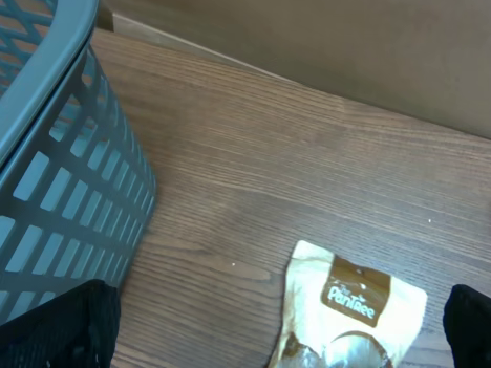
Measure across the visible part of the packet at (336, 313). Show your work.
Physical size ≈ 14.5 cm
Endpoints: (283, 303), (418, 330)
Size in pixels = √((418 - 283)² + (330 - 303)²) = 138 px
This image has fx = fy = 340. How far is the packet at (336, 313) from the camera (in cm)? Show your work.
Distance from the camera = focal length · physical size / size in pixels = 340 · 14.5 / 138 = 35.7 cm
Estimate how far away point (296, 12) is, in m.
0.389
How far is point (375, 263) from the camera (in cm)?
39.5
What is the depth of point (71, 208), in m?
0.221
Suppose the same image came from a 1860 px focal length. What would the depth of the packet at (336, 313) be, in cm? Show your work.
Distance from the camera = focal length · physical size / size in pixels = 1860 · 14.5 / 138 = 195.4 cm
